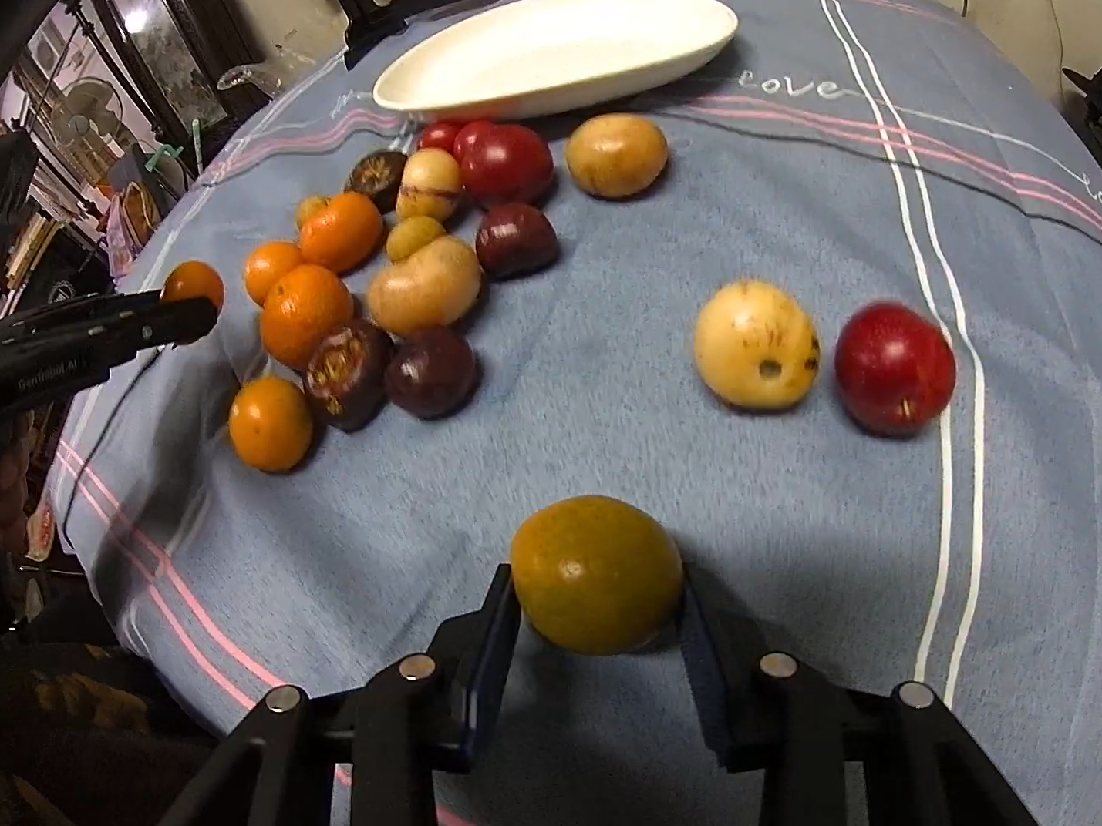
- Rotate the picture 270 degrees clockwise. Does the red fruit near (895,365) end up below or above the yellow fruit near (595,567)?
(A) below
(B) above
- B
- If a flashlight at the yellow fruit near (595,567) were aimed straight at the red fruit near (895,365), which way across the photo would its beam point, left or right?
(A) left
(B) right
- B
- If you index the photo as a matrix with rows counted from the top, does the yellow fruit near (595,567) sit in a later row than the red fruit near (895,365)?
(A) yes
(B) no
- A
